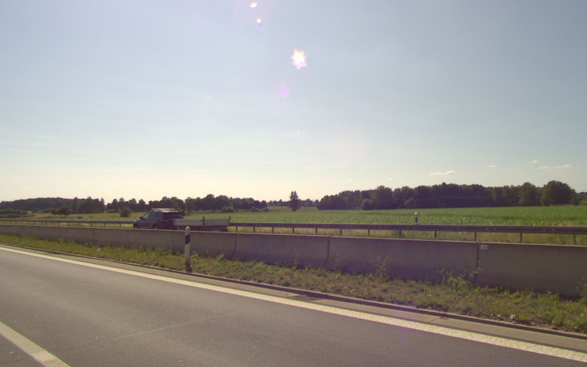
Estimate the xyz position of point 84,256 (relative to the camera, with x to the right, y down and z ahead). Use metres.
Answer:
(-7.88, 2.68, 16.69)

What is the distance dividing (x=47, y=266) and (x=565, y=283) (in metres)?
13.7

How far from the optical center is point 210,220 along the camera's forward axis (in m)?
25.2

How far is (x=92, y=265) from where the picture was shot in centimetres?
1359

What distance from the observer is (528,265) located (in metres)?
6.59

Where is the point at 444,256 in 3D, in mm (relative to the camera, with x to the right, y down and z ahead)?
(2784, 1300, 7653)

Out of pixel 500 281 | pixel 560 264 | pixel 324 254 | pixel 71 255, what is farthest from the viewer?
pixel 71 255

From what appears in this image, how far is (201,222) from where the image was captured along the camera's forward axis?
24.2 meters

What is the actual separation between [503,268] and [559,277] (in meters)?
0.86

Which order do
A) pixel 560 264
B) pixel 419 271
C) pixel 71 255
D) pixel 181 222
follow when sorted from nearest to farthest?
1. pixel 560 264
2. pixel 419 271
3. pixel 71 255
4. pixel 181 222

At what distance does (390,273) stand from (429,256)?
88 cm

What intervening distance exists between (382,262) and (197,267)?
17.6 ft

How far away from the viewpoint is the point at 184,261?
1283 cm

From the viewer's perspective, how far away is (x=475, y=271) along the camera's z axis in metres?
7.16

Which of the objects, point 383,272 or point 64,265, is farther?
point 64,265

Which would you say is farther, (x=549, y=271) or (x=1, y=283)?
(x=1, y=283)

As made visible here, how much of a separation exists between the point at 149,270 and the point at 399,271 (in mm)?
7394

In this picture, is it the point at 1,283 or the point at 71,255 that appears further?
the point at 71,255

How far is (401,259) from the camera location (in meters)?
8.28

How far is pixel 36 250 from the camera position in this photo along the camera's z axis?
20860mm

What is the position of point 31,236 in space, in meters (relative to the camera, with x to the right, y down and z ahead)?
(-15.56, 3.09, 26.59)

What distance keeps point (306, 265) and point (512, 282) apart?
465cm

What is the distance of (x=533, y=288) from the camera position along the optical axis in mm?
6370
